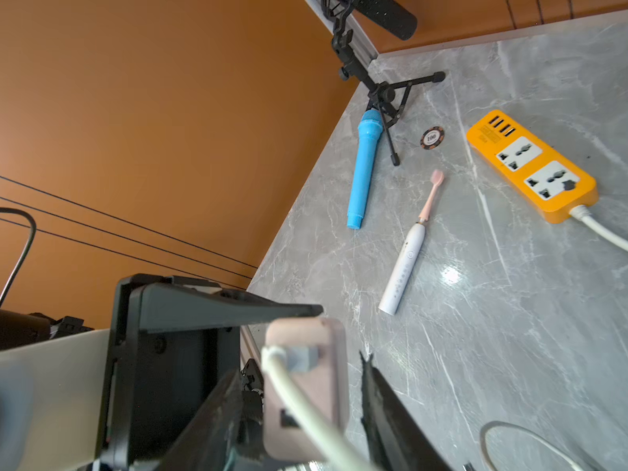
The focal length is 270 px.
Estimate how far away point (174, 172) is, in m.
0.599
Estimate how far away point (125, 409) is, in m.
0.113
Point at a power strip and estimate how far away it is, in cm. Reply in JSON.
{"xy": [548, 179], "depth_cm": 29.4}
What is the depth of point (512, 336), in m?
0.294
